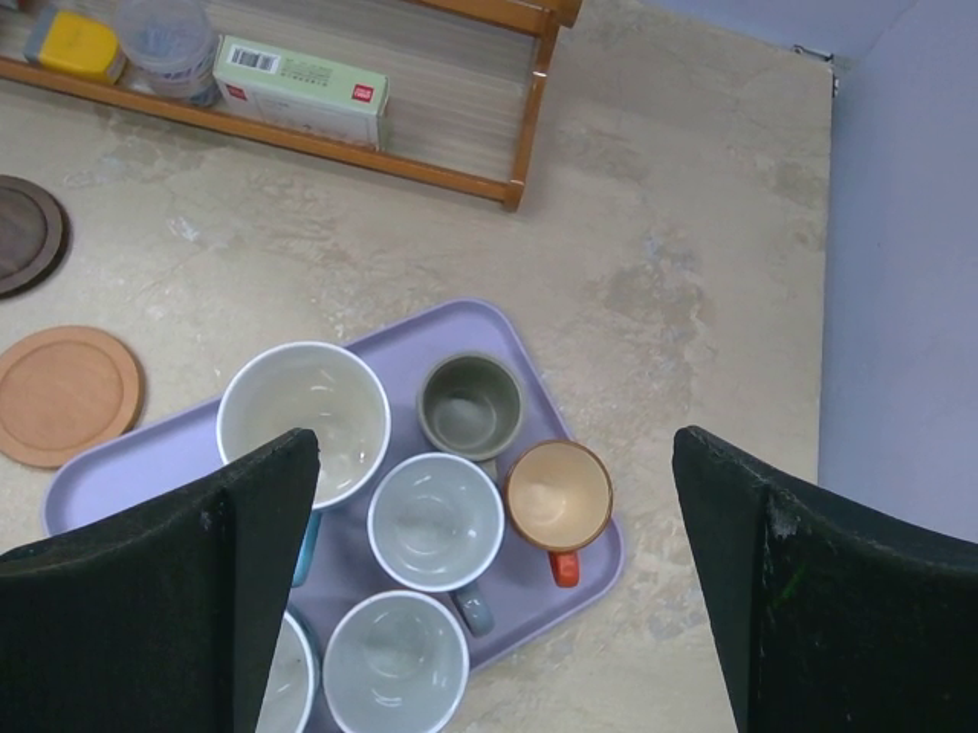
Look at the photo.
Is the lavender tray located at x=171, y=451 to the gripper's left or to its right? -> Left
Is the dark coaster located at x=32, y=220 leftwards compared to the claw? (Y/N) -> Y
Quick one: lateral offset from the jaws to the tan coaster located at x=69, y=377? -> 26.7 cm to the left
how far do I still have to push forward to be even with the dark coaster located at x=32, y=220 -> Approx. 24.6 cm
